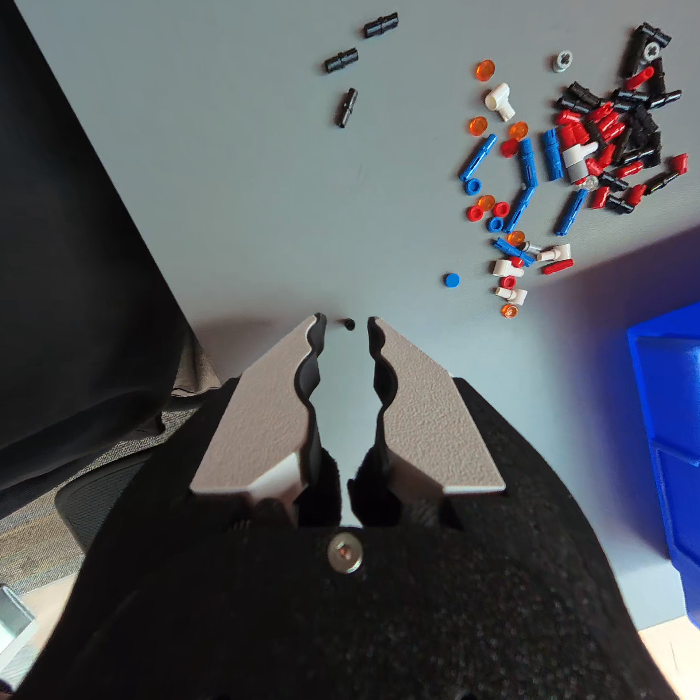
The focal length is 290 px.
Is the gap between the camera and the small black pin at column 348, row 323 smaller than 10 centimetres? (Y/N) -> N
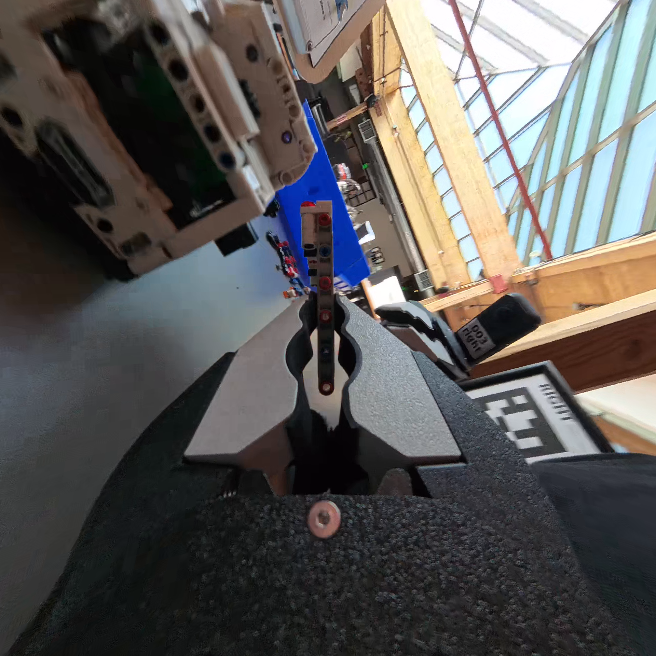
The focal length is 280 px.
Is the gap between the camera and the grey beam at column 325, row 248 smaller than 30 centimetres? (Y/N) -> Y
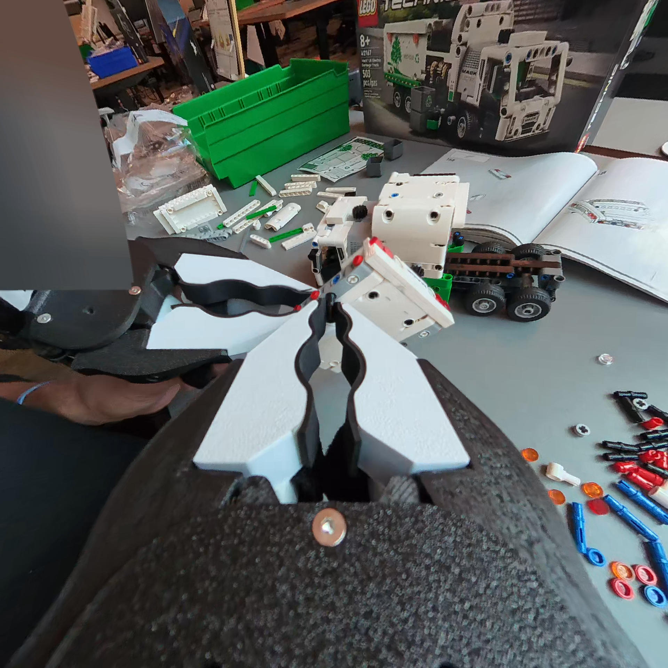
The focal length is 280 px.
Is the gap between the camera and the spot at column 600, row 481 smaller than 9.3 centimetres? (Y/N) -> N
